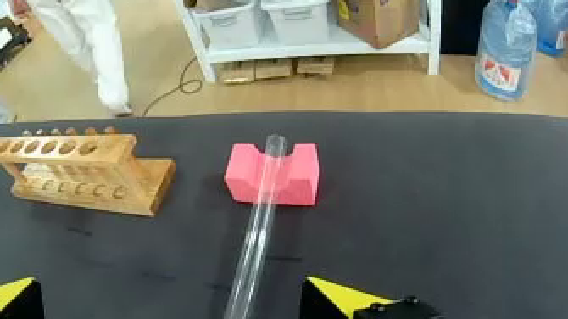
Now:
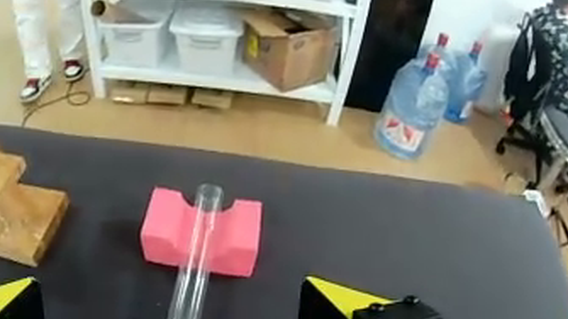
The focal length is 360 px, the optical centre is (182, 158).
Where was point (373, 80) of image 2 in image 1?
[464, 23]
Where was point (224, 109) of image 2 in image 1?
[329, 74]
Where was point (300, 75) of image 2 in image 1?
[393, 29]
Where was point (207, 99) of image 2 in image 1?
[311, 67]
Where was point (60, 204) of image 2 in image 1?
[168, 168]
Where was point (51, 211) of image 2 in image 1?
[162, 174]
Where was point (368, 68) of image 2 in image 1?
[456, 12]
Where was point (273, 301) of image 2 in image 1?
[333, 223]
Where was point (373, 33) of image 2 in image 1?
out of view
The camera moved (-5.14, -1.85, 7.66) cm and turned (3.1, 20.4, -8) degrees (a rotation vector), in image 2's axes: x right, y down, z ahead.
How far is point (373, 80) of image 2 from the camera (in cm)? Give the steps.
In image 1: (464, 23)
Lens distortion: too large to triangulate
Estimated depth ~ 153.8 cm
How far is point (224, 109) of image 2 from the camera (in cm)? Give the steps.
In image 1: (329, 74)
Lens distortion: too large to triangulate
Estimated depth ~ 165.5 cm
